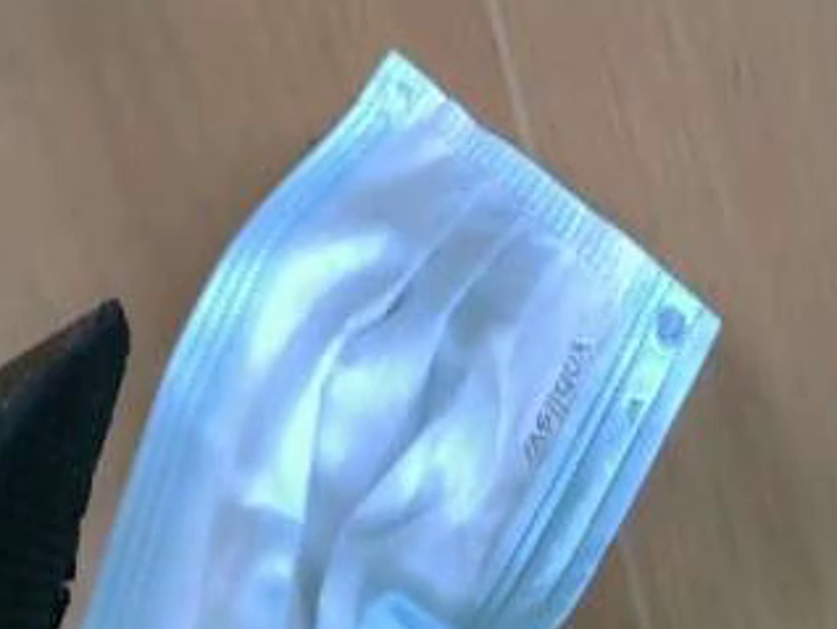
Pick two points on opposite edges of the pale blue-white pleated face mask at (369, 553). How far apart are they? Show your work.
True span ≈ 10.0 cm
Edge pixels: (132, 476), (562, 617)
Span in pixels = √((562 - 132)² + (617 - 476)²) = 453 px
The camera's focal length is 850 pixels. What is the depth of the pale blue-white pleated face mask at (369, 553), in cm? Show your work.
Distance from the camera = focal length · true span / span in pixels = 850 · 10.0 / 453 = 18.8 cm
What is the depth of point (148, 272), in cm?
22.0
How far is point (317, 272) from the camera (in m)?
0.203
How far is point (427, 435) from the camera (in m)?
0.196
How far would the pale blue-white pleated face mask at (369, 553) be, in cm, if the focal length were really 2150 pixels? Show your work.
Distance from the camera = focal length · true span / span in pixels = 2150 · 10.0 / 453 = 47.5 cm
